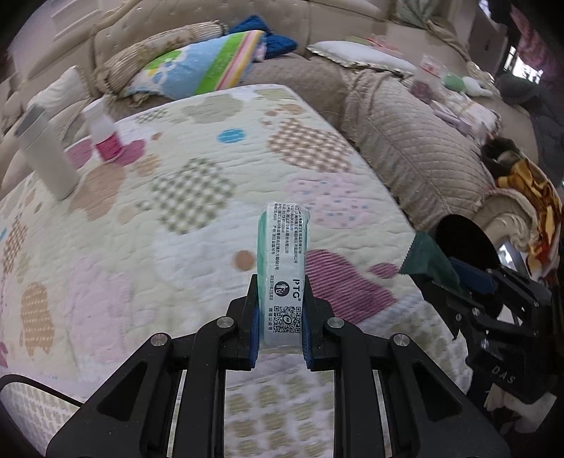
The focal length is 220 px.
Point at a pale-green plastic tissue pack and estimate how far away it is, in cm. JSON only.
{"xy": [284, 268], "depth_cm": 9.5}
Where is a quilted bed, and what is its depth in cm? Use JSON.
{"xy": [141, 226], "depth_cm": 21.3}
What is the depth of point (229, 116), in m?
0.336
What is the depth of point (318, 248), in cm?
21.5
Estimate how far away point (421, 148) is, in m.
0.658
